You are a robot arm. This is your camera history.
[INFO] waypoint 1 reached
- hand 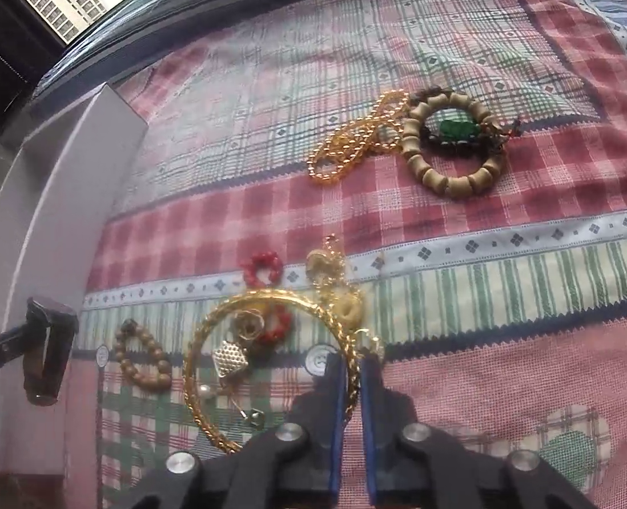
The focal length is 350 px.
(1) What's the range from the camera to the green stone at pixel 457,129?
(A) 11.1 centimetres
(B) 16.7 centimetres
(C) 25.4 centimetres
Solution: (C)
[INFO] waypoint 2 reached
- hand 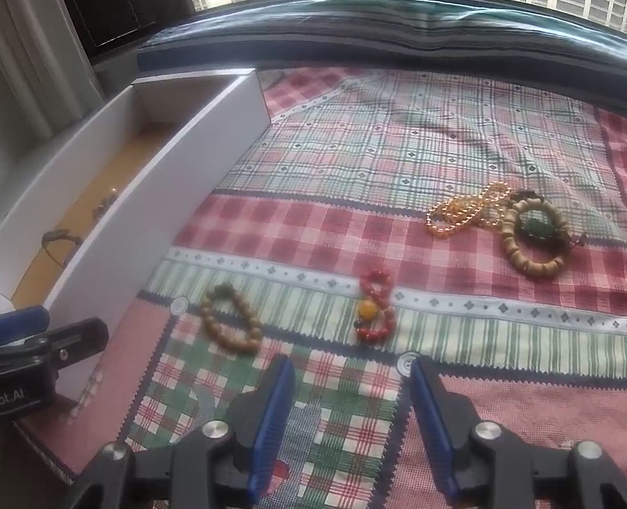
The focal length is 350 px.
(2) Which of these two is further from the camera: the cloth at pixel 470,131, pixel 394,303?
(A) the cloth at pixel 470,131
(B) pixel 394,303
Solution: (A)
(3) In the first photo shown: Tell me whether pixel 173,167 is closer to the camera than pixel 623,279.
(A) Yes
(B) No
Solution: (B)
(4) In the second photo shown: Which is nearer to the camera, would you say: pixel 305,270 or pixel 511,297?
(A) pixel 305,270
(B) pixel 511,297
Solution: (B)
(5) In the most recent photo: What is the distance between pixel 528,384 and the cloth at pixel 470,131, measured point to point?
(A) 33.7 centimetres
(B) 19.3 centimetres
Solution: (A)
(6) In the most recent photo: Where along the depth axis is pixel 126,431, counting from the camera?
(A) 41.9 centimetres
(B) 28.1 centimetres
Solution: (B)
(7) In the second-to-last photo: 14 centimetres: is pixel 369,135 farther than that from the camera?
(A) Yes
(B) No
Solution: (A)
